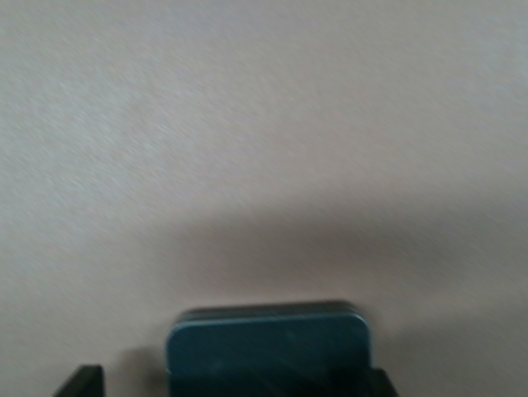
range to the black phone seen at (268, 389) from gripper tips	1.4 centimeters.
